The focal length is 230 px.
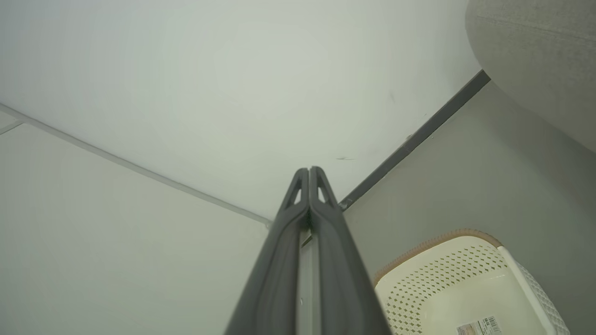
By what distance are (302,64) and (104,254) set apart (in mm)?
894

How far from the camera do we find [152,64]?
69.9 centimetres

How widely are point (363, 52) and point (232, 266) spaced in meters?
0.909

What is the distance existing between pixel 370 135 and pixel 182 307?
0.893m

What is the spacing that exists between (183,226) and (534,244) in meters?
1.083

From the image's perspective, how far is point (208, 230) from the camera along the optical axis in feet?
3.313

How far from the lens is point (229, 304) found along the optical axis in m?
0.857

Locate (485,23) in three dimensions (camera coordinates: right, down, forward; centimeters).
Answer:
(29.6, -25.6, 35.0)

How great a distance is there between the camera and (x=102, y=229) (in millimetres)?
797

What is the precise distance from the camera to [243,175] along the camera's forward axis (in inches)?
39.98

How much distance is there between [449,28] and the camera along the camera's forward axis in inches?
23.65

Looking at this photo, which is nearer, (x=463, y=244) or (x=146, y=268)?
(x=463, y=244)

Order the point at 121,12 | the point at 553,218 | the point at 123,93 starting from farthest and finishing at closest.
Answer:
1. the point at 123,93
2. the point at 121,12
3. the point at 553,218

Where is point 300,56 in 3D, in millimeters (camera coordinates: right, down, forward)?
(6, -378, 673)

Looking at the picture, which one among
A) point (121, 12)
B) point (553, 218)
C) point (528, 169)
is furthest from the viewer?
point (121, 12)

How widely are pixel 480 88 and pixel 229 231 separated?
1081 mm

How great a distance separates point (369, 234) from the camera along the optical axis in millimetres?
882

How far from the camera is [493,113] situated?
0.629 metres

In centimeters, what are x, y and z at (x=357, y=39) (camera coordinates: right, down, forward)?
(16.4, -40.3, 63.5)

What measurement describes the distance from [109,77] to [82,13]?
0.181 meters

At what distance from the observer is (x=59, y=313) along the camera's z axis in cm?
60.5

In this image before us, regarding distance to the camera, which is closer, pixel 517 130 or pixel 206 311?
pixel 517 130
